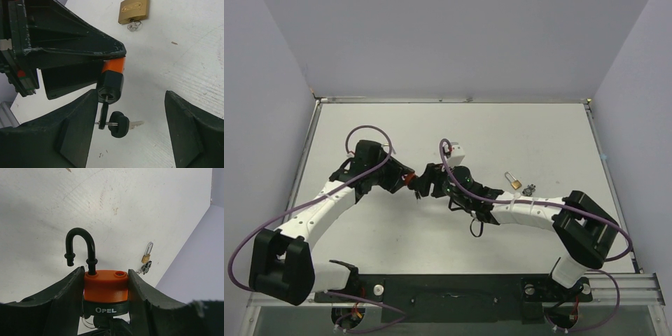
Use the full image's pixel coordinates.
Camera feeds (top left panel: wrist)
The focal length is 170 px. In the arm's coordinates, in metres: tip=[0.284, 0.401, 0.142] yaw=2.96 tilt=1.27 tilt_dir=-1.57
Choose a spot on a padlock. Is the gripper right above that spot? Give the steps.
Padlock: at (112, 78)
Spot straight below the gripper: (177, 111)
Gap right in the picture ≈ -0.013 m
Gap up in the picture ≈ 0.014 m
Picture right, in the arm's axes = (cos(yaw), sin(yaw)) = (cos(2.96), sin(2.96)) = (-0.984, 0.181)
Picture up, in the arm's axes = (-sin(yaw), cos(yaw)) = (-0.181, -0.984)
Move = gap right * picture right + gap up * picture up = -0.013 * (-0.984, 0.181) + 0.014 * (-0.181, -0.984) = (0.010, -0.016) m
New position = tip + move = (0.284, 0.401) + (0.010, -0.016) = (0.294, 0.385) m
Length of the move = sqrt(0.010^2 + (-0.016)^2) = 0.019 m
Lined up (within 0.02 m)? 0.019 < 0.02, so yes
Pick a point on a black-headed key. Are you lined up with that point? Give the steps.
Black-headed key: at (103, 115)
Spot straight below the gripper: (177, 111)
Gap right in the picture ≈ -0.030 m
Gap up in the picture ≈ -0.016 m
Picture right, in the arm's axes = (cos(yaw), sin(yaw)) = (cos(2.96), sin(2.96)) = (-0.984, 0.181)
Picture up, in the arm's axes = (-sin(yaw), cos(yaw)) = (-0.181, -0.984)
Move = gap right * picture right + gap up * picture up = -0.030 * (-0.984, 0.181) + (-0.016) * (-0.181, -0.984) = (0.032, 0.010) m
New position = tip + move = (0.284, 0.401) + (0.032, 0.010) = (0.316, 0.411) m
Length of the move = sqrt(0.032^2 + 0.010^2) = 0.034 m
Lined up (within 0.02 m)? 0.034 >= 0.02, so no
